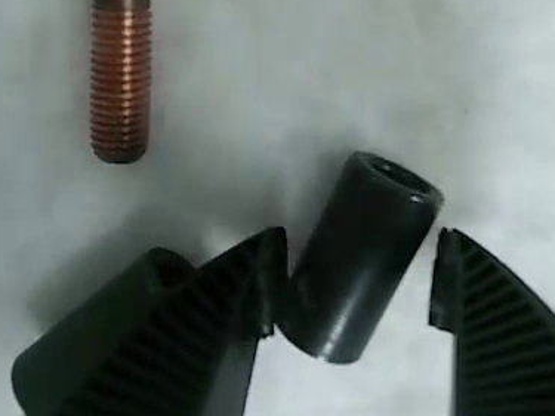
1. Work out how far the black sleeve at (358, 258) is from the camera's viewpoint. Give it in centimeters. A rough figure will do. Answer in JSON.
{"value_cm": 11}
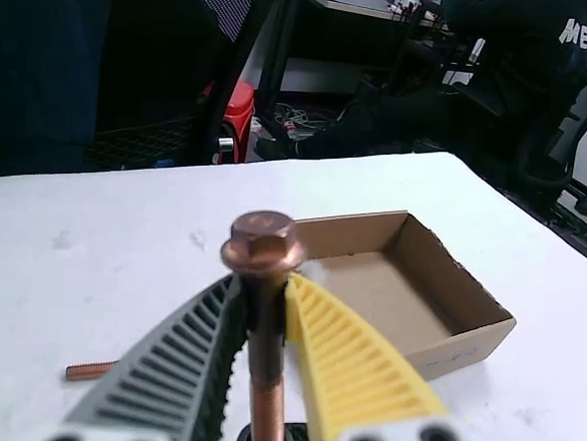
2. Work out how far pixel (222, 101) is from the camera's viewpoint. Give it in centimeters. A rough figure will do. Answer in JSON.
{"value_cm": 69}
